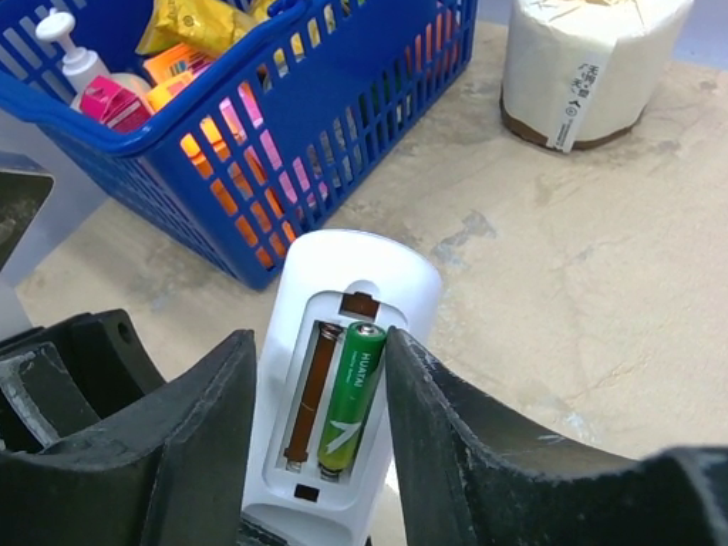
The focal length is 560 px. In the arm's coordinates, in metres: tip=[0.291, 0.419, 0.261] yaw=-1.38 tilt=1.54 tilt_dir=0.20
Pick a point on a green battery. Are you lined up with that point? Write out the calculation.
Green battery: at (364, 340)
Where the gripper would land, going straight down: (323, 351)
Error right in the image ~ 0.012 m
Error up in the image ~ 0.000 m
Image right, in the arm's axes = (cos(yaw), sin(yaw)) = (cos(-1.38), sin(-1.38)) = (0.190, -0.982)
Image up, in the arm's axes = (-sin(yaw), cos(yaw)) = (0.982, 0.190)
Move = error right * image right + error up * image up = 0.012 * (0.190, -0.982) + 0.000 * (0.982, 0.190) = (0.002, -0.012) m
Goal = tip + move = (0.291, 0.419) + (0.002, -0.012) = (0.293, 0.407) m
Distance to move = sqrt(0.002**2 + (-0.012)**2) = 0.012 m
Lined up (within 0.02 m)? 0.012 < 0.02, so yes
